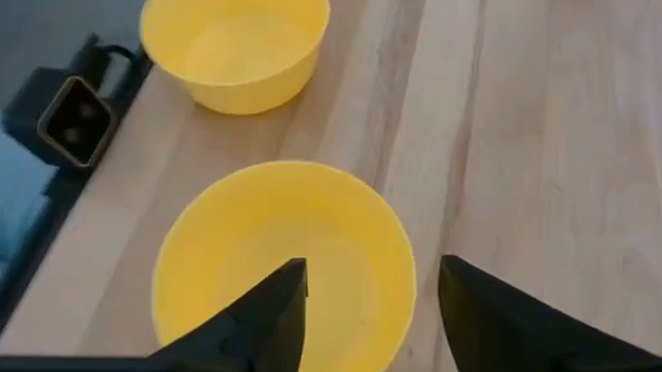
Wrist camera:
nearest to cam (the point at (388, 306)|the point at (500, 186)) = point at (388, 306)
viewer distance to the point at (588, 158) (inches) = 10.4
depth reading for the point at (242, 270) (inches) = 9.0
